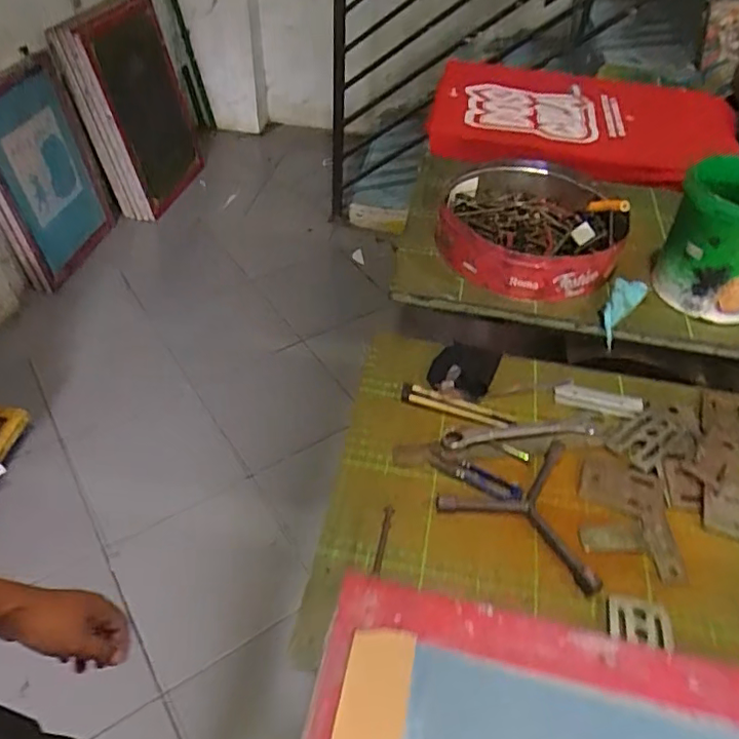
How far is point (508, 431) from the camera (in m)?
0.637
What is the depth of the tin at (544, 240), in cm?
86.3
